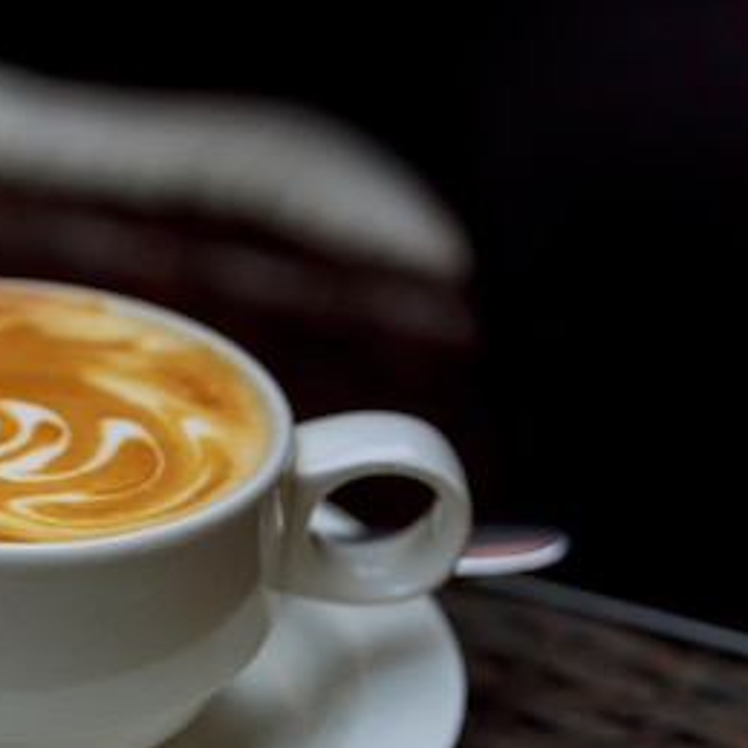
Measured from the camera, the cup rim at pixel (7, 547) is 480 mm away.
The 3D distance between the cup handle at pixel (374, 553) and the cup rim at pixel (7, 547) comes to 85 mm.
